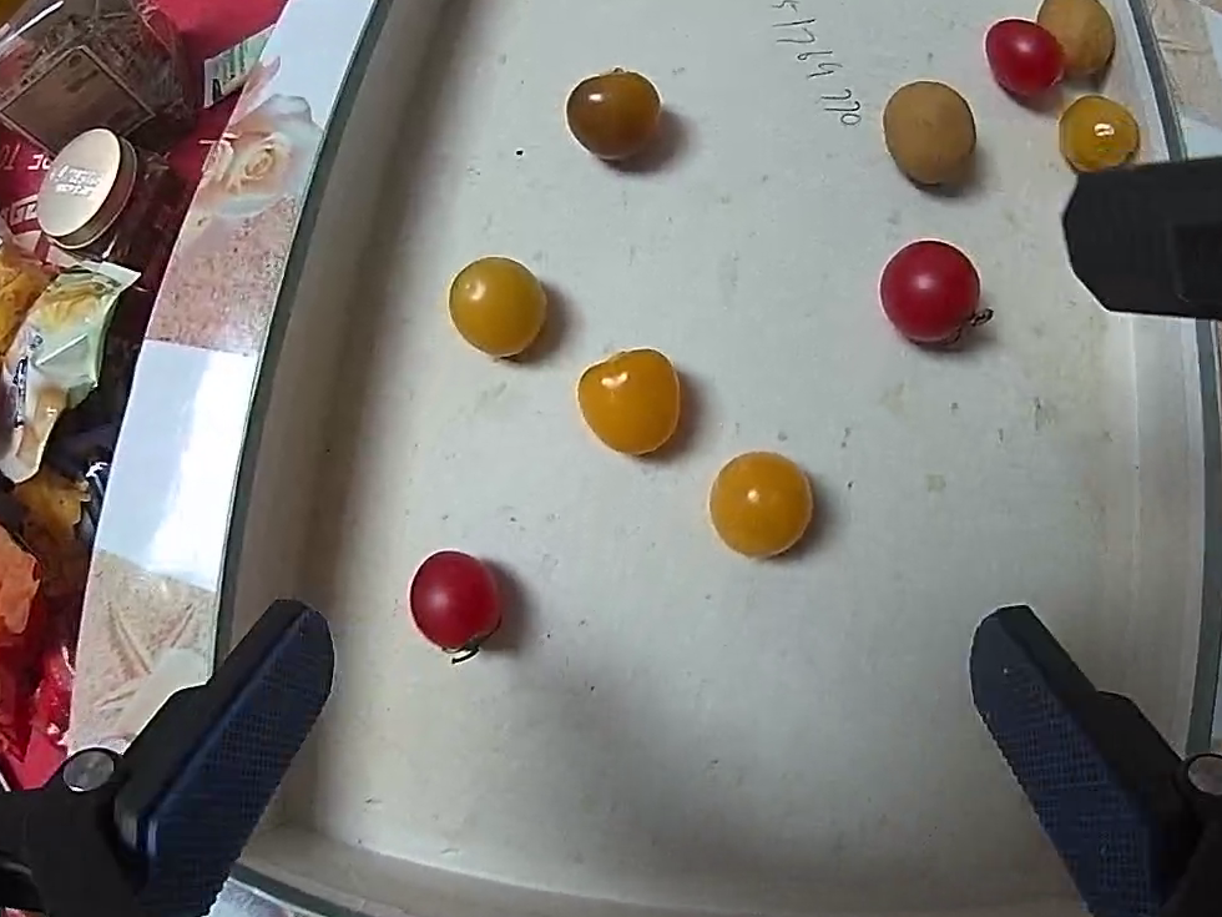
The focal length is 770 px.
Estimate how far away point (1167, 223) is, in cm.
7.1
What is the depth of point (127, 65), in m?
0.377
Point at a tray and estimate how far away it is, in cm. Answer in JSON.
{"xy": [705, 769], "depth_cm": 15.4}
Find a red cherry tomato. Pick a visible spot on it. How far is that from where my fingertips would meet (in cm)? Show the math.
Where the fingertips would meet: at (645, 585), depth ≈ 13.1 cm
Red cherry tomato: at (927, 291), depth ≈ 16.0 cm
Forward = object depth − fingertip depth = 16.0 − 13.1 = 2.9 cm
Right of the fingertips ≈ 6.1 cm
Down from the fingertips ≈ -5.5 cm
Distance = √(forward² + right² + down²) = √(2.9² + 6.1² + (-5.5)²) = 8.7 cm
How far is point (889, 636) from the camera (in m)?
0.160
